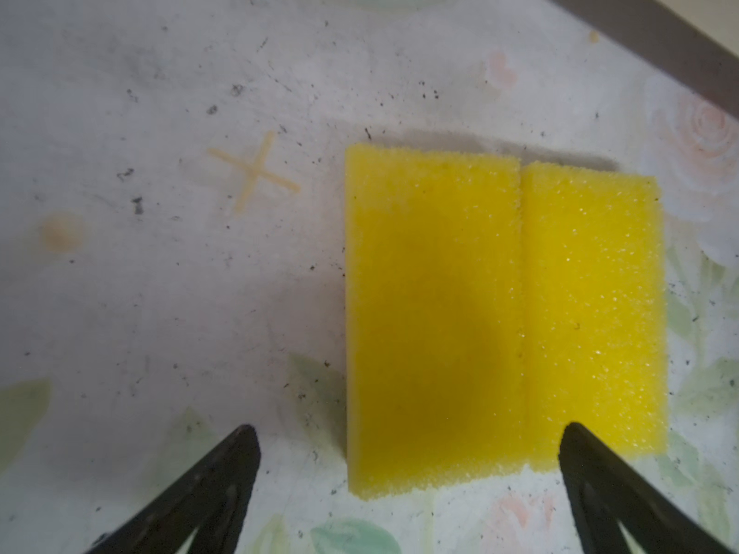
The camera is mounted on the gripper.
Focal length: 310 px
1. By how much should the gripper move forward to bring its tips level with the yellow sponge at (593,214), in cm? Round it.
6
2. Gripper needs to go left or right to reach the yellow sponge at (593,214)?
right
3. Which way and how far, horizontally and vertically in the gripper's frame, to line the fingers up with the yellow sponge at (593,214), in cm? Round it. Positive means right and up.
(8, 5)
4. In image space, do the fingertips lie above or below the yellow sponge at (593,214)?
below
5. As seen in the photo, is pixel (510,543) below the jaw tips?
yes
